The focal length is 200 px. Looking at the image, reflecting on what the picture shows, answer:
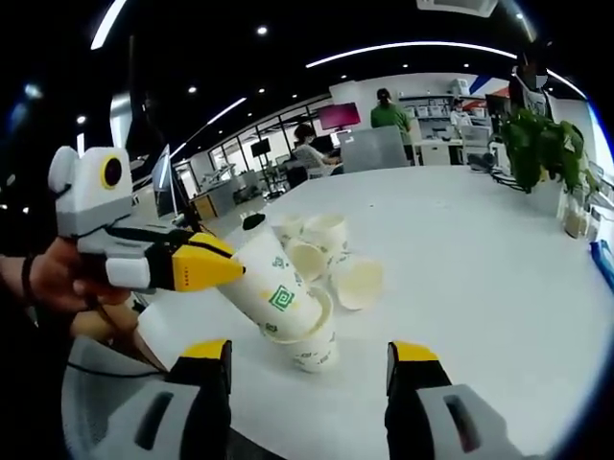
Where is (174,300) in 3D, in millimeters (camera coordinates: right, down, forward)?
(-346, 144, 424)

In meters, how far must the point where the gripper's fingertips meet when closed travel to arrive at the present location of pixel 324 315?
0.046

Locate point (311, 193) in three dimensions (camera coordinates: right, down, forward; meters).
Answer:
(0.013, -0.235, 0.904)

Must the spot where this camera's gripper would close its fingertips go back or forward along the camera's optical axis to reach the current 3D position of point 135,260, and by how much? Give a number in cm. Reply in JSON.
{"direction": "back", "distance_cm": 3.8}

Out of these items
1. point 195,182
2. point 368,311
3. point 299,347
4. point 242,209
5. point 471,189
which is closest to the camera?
point 299,347

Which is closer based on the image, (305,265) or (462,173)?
(305,265)

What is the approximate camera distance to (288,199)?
91.2 centimetres

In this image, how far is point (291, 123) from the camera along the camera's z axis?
475.7 centimetres

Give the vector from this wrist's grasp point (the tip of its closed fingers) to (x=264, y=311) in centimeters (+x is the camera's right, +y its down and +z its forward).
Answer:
(-4.5, -0.4, 1.9)

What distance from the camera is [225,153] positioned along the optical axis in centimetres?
522.6

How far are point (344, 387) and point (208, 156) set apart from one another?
6.719 meters

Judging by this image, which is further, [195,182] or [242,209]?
[195,182]

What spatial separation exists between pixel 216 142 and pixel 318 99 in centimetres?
322.6

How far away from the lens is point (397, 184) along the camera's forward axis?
698 millimetres

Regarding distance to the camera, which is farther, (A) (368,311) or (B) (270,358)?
(A) (368,311)

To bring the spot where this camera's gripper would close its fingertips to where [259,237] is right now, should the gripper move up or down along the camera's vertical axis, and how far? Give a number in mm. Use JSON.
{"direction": "up", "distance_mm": 61}

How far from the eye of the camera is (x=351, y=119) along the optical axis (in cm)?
248.6

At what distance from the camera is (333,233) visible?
32.7 cm

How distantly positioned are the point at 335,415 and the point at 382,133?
4.778 ft

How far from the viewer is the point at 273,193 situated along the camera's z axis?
15.567 ft

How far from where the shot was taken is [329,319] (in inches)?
6.75

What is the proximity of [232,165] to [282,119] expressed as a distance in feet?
6.097

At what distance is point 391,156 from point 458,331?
4.158 feet

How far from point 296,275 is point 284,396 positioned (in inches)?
5.78

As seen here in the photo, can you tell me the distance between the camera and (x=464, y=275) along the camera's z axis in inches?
9.59

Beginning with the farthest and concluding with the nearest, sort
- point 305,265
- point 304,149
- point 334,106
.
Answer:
point 334,106 > point 304,149 > point 305,265

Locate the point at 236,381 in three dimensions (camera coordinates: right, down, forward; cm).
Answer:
(-9.2, 17.7, 20.4)
